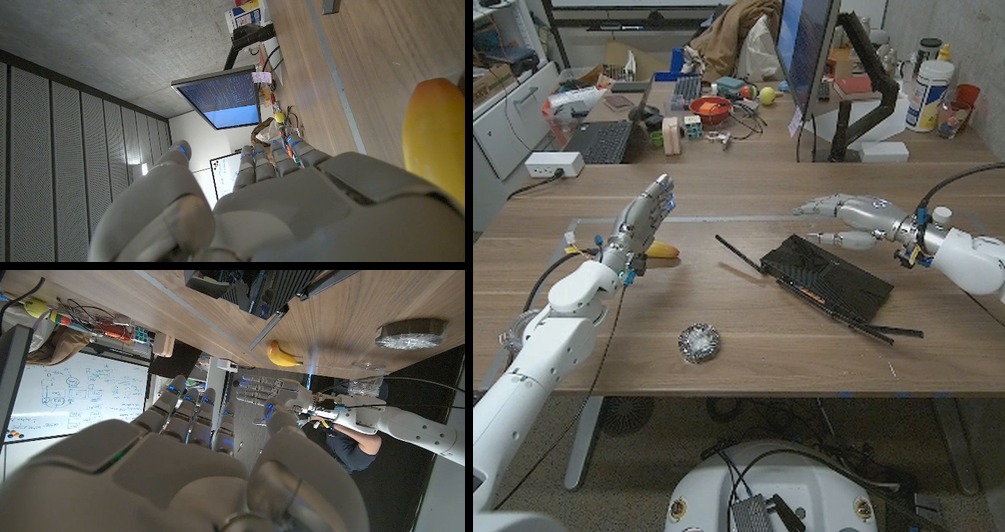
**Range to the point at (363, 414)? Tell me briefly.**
Roughly 39 centimeters from the viewpoint.

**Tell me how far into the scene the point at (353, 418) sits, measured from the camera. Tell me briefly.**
About 40 centimeters from the camera.

